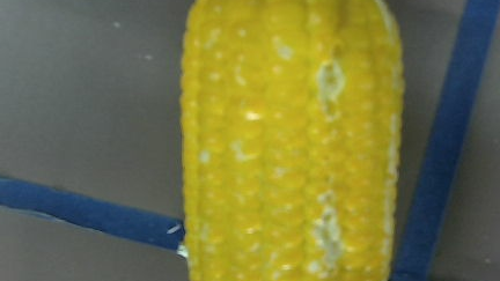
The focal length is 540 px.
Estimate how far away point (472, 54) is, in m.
0.156
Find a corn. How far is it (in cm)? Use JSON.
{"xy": [293, 68], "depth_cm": 10.3}
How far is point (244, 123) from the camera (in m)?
0.106
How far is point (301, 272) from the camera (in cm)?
11.0
